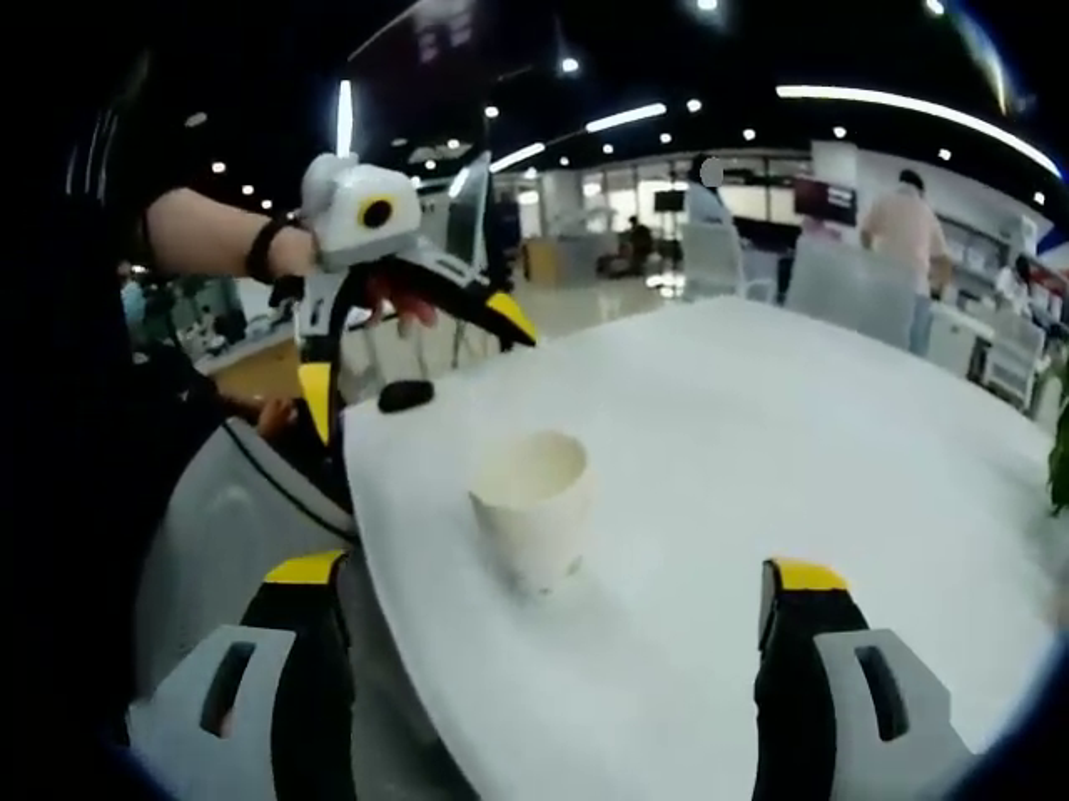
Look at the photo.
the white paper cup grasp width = 65 millimetres
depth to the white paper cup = 206 millimetres
